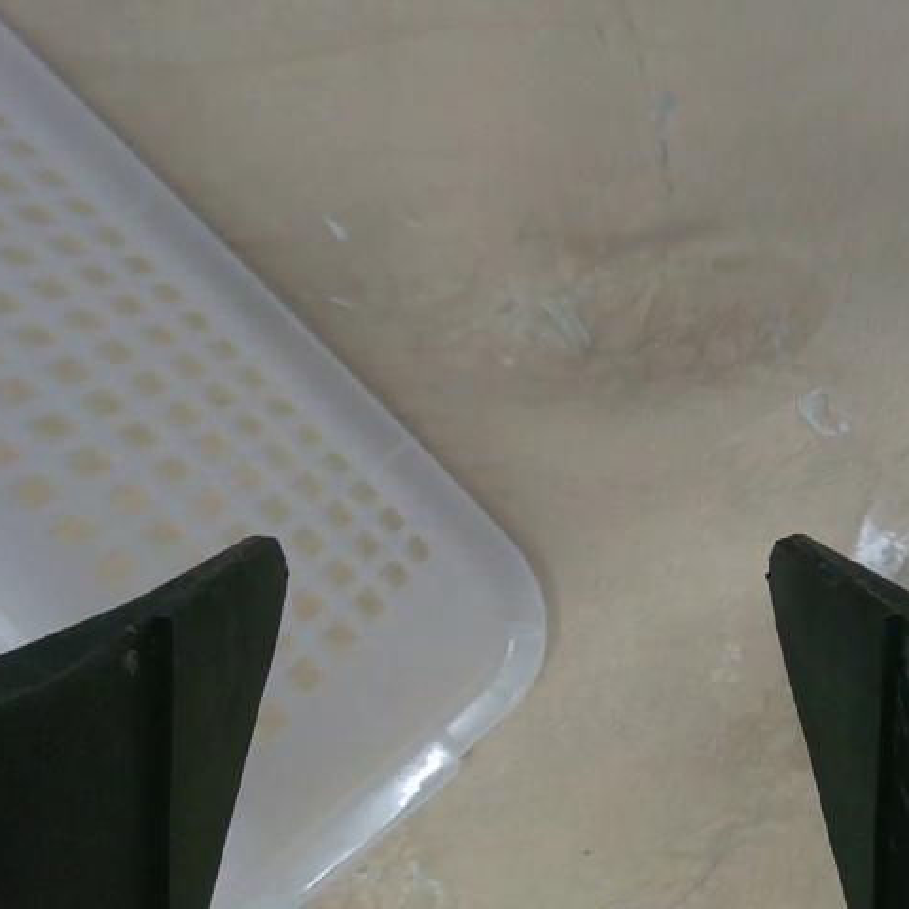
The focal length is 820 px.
> If the gripper moves 69 millimeters in the direction it points, is it still short of the white perforated basket at (0,379), or not? Return a boolean.
True
> Quick one: lateral offset from the jaws to the white perforated basket at (0,379) (mm)?
159 millimeters left
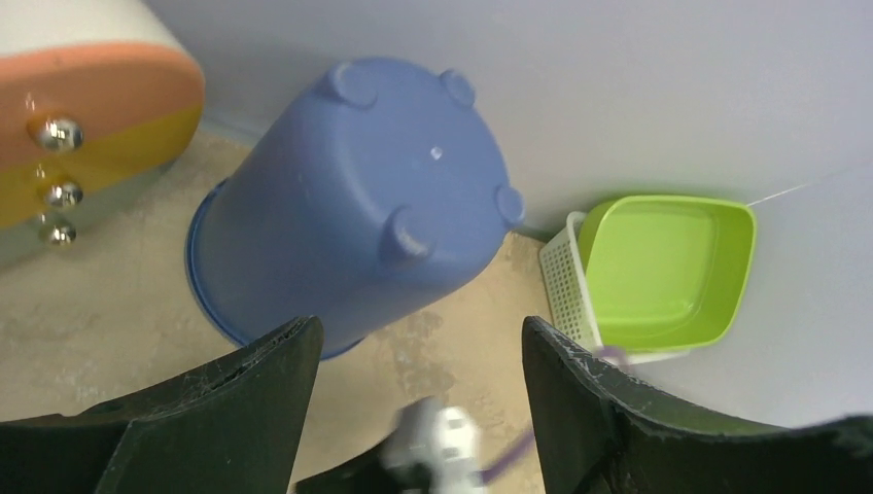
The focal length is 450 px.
> If the gripper moves 300 millimeters in the direction it points, is it still short of the blue bucket at (351,197), or not? Return a boolean.
False
> Quick one: lateral offset from the jaws to the blue bucket at (351,197) (mm)?
52 millimeters left
